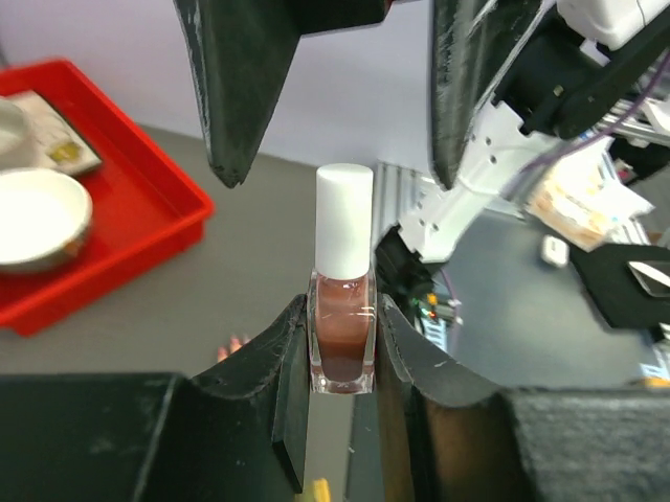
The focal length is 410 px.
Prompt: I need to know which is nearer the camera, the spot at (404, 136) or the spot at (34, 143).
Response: spot at (34, 143)

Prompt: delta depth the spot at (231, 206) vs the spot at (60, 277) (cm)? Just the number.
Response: 15.0

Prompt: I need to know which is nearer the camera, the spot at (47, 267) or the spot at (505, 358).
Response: spot at (47, 267)

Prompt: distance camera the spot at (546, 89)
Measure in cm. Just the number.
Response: 36.1

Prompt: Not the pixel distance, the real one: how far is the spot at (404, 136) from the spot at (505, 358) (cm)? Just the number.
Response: 42.9

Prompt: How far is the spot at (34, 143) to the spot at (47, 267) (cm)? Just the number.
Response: 22.7

